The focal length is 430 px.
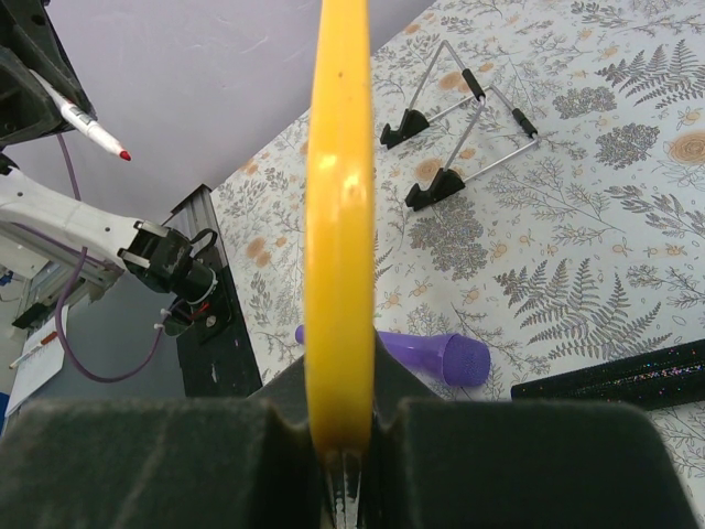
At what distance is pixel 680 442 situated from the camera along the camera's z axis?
30.4 cm

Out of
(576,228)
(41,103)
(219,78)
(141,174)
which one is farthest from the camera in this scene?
(141,174)

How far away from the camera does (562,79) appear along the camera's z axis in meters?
0.547

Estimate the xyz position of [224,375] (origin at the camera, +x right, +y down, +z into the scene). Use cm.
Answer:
(-17.5, 14.4, 58.7)

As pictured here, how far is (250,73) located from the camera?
821 millimetres

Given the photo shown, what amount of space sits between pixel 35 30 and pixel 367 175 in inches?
12.31

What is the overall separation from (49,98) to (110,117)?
631 mm

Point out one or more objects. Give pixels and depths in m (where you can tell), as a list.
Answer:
- purple tube (435,355): 0.388 m
- marker (88,130): 0.226 m
- wire stand (467,135)

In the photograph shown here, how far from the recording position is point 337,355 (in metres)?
0.062

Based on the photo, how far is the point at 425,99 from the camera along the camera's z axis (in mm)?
676

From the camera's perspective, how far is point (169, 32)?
2.403 feet

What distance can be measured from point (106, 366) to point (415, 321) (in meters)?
0.591

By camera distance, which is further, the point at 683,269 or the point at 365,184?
the point at 683,269

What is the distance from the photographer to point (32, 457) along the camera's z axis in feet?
0.105

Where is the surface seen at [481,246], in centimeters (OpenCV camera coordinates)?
(14.3, -2.6, 47.9)

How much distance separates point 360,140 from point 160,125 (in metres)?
0.873

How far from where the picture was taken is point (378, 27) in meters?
0.850

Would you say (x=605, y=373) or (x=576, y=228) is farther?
(x=576, y=228)
